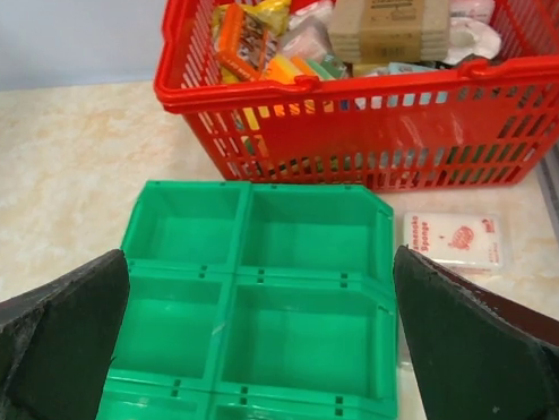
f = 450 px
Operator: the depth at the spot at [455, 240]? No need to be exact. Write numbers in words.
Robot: fifty-three centimetres
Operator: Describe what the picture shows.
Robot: Two dark gripper fingers reach over an empty green divided tray on a light surface, with a red basket full of assorted packaged items behind it and a whitish packet with a red mark to the right.
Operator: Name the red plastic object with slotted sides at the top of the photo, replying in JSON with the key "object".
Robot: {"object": "basket"}
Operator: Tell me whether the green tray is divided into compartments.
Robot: Yes, the green tray is split into several compartments.
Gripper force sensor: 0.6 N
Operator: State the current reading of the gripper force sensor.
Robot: 0.6 N
